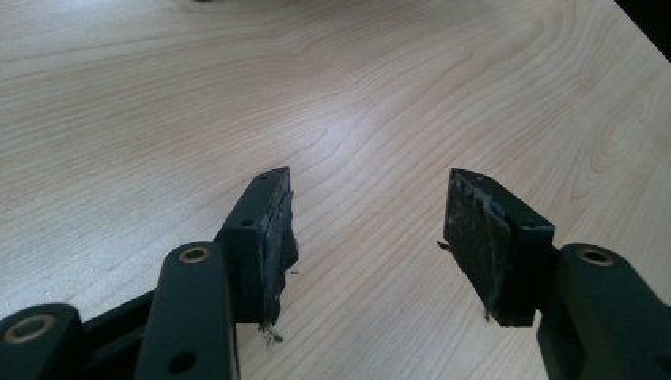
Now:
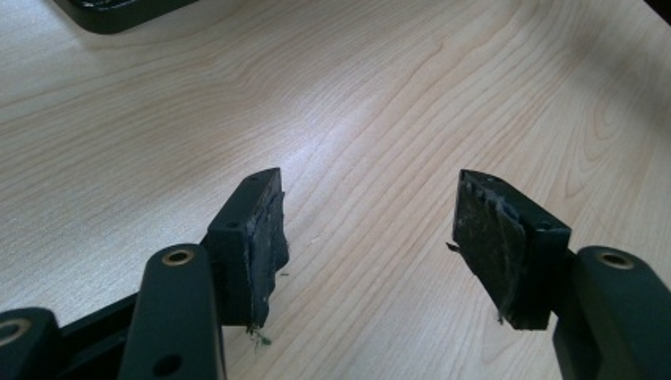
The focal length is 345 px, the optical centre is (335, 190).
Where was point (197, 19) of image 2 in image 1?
[269, 0]
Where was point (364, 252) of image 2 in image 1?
[394, 210]
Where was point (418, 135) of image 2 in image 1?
[446, 124]
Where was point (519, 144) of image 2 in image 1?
[533, 147]
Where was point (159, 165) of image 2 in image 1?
[232, 110]
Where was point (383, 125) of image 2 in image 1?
[417, 111]
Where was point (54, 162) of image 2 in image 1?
[151, 93]
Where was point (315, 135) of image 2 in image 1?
[360, 109]
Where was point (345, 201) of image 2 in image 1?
[381, 166]
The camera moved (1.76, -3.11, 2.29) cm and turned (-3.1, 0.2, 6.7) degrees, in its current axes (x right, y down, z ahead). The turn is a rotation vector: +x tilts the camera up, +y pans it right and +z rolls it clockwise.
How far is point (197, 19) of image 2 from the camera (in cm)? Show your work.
Match in image 1: (269, 0)
Lens distortion: small
Without the rotation = (269, 0) rotated by (3.1, -0.2, -6.7) degrees = (242, -16)
Parallax in x = 242 - 197 = 45 px
Pixels from centre = 242 - 335 = -93 px
Depth = (focal length × move right - pixels from centre × move ahead) / parallax = (345 × 1.76 - (-93) × 2.29) / 45 = (607.2 - (-212.97)) / 45 = 820.17 / 45 = 18.2 cm
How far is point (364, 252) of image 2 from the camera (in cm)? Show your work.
Match in image 1: (394, 210)
Lens distortion: small
Without the rotation = (394, 210) rotated by (3.1, -0.2, -6.7) degrees = (394, 184)
Parallax in y = 184 - 252 = -68 px
Pixels from centre = 184 - 190 = -6 px
Depth = (focal length × move down - pixels from centre × move ahead) / parallax = (345 × (-3.11) - (-6) × 2.29) / (-68) = (-1072.95 - (-13.74)) / (-68) = -1059.21 / (-68) = 15.6 cm
